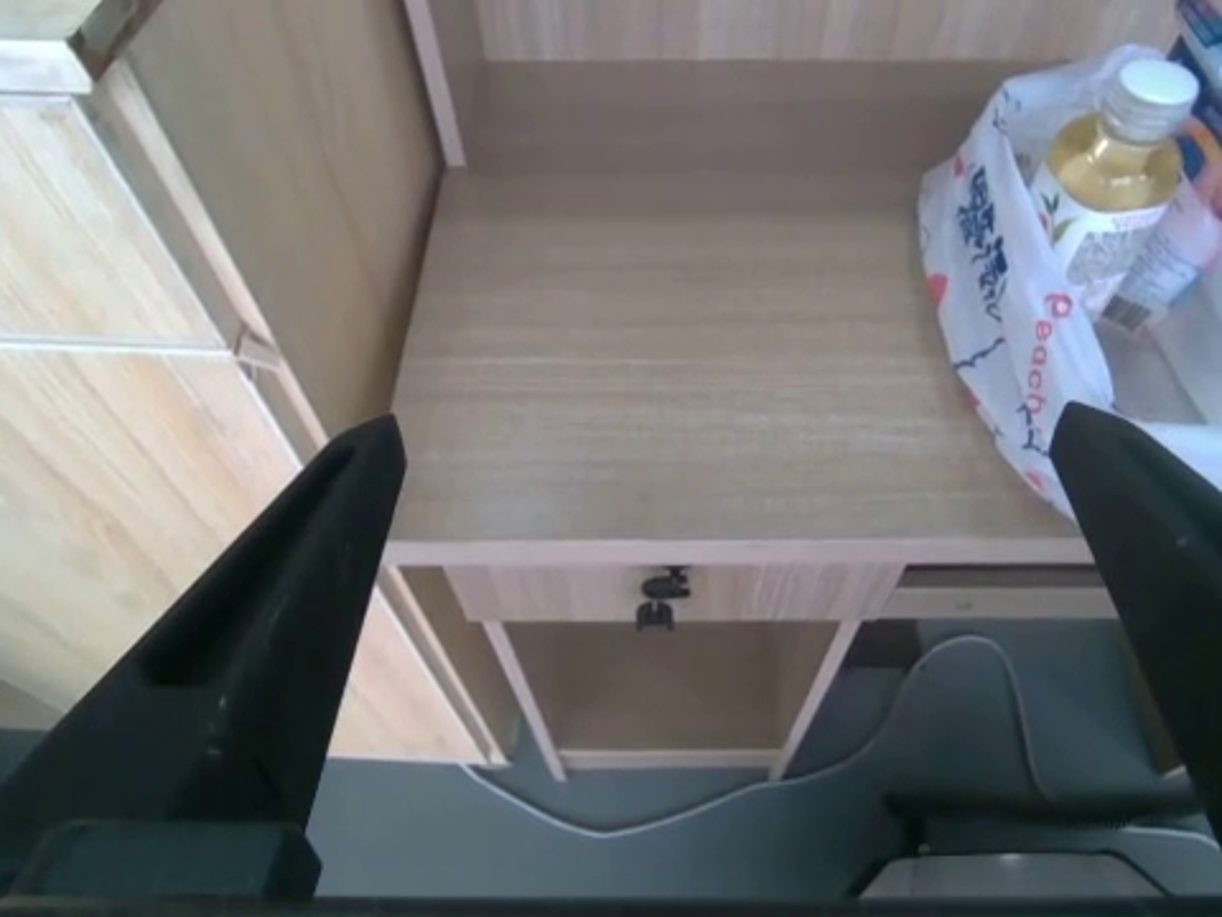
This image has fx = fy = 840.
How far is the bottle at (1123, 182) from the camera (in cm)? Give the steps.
Physical span ≈ 6.4 cm
Endpoints: (1054, 142), (1164, 206)
Span in the image = √((1164 - 1054)² + (206 - 142)²) = 127 px
Distance = focal length · physical span / span in the image = 840 · 6.4 / 127 = 42.3 cm
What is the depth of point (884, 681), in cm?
110.1
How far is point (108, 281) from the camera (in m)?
0.349
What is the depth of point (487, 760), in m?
1.003
